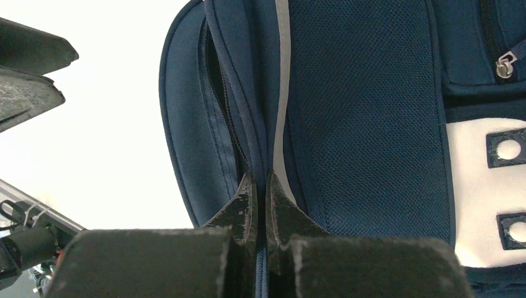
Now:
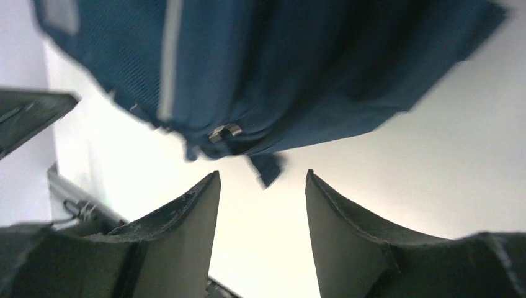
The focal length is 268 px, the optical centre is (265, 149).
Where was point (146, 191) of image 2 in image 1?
[135, 204]
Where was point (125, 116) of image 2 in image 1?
[127, 133]
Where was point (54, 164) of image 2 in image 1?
out of view
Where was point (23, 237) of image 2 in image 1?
on the gripper
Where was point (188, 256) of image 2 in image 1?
on the gripper
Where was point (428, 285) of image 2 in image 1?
on the gripper
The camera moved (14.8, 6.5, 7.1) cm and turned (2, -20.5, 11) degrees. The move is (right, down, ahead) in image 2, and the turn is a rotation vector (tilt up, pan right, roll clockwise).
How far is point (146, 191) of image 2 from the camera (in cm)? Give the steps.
Same point in image 1: (135, 204)
Lens distortion: small
Without the rotation = (135, 204) rotated by (-2, 20.5, -11) degrees = (251, 222)
Shift in x = 251 - 146 = 105 px
Pixels from centre = 251 - 265 = -14 px
Depth = (focal length * move right - pixels from centre * move ahead) / shift = (268 * 14.8 - (-14) * 7.1) / 105 = (3966.4 - (-99.4)) / 105 = 4065.8 / 105 = 38.7 cm
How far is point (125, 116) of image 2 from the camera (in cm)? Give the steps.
Same point in image 1: (127, 133)
Lens distortion: small
Without the rotation = (127, 133) rotated by (-2, 20.5, -11) degrees = (233, 159)
Shift in x = 233 - 125 = 108 px
Pixels from centre = 233 - 265 = -32 px
Depth = (focal length * move right - pixels from centre * move ahead) / shift = (268 * 14.8 - (-32) * 7.1) / 108 = (3966.4 - (-227.2)) / 108 = 4193.6 / 108 = 38.8 cm
